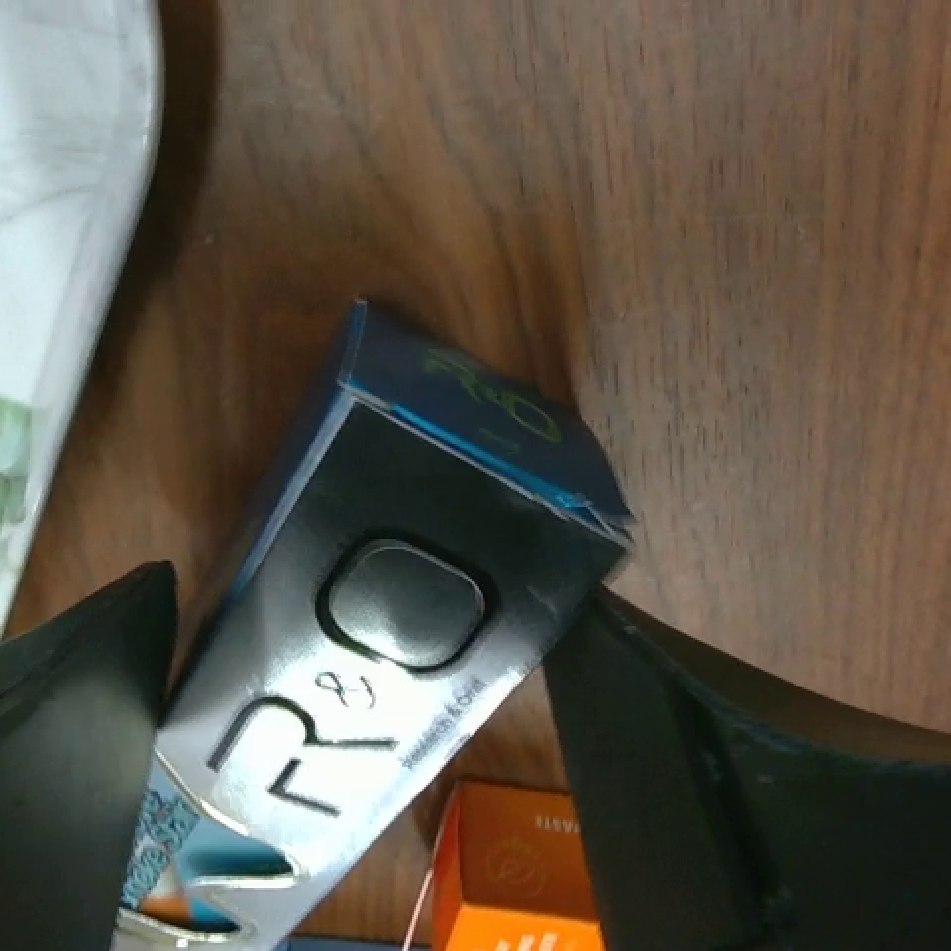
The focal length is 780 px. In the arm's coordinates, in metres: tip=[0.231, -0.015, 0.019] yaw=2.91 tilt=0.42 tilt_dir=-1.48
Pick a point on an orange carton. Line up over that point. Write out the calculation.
Orange carton: pixel (510, 866)
Going straight down, the gripper lands at: (357, 581)
Offset right in the image ≈ 0.035 m
Offset up in the image ≈ -0.069 m
Image right, in the arm's axes = (cos(yaw), sin(yaw)) = (cos(2.91), sin(2.91)) = (-0.973, 0.230)
Image up, in the arm's axes = (-sin(yaw), cos(yaw)) = (-0.230, -0.973)
Move = offset right * image right + offset up * image up = 0.035 * (-0.973, 0.230) + (-0.069) * (-0.230, -0.973) = (-0.018, 0.075) m
Target = tip + move = (0.231, -0.015) + (-0.018, 0.075) = (0.213, 0.060) m
Length of the move = sqrt((-0.018)^2 + 0.075^2) = 0.077 m
Lined up before the move (within 0.02 m)? 0.077 >= 0.02, so no
